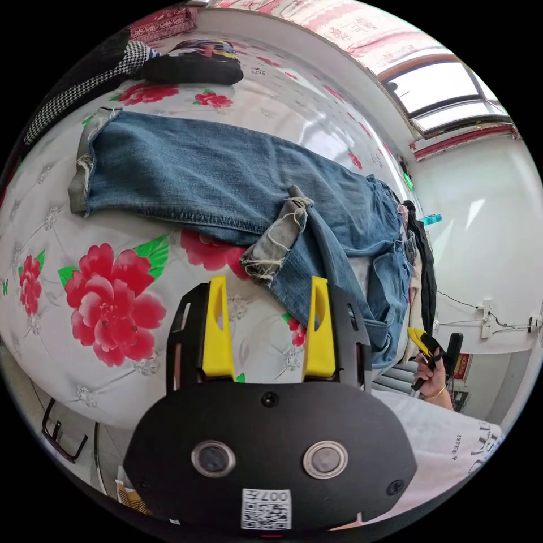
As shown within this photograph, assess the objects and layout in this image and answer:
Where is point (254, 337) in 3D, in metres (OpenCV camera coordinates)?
(-0.026, 0.086, 0.213)

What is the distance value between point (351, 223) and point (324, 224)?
137 mm

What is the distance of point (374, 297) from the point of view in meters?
0.373

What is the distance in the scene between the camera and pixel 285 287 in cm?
23.5

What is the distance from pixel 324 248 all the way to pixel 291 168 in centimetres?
18.7

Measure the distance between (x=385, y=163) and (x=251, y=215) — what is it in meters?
1.273

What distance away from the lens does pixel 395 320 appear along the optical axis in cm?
42.1

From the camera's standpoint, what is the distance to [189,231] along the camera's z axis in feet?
0.603

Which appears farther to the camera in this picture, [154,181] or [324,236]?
[324,236]

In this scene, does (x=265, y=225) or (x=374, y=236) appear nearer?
(x=265, y=225)

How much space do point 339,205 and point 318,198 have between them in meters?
0.066

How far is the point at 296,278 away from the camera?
23.9 centimetres

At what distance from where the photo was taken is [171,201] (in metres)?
0.147

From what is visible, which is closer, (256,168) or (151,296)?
(151,296)

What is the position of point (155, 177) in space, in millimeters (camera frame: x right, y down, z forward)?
(-136, -113, 134)

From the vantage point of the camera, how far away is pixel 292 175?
28.4 cm

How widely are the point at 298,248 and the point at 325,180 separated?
245mm

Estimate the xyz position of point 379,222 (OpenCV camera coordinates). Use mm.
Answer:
(367, -185, 459)

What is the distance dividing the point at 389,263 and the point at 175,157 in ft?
1.841

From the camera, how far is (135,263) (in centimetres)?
14.8

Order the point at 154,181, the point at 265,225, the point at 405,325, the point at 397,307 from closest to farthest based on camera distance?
the point at 154,181, the point at 265,225, the point at 397,307, the point at 405,325

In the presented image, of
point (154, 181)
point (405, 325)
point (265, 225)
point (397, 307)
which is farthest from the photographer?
point (405, 325)

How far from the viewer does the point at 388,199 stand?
0.508 m
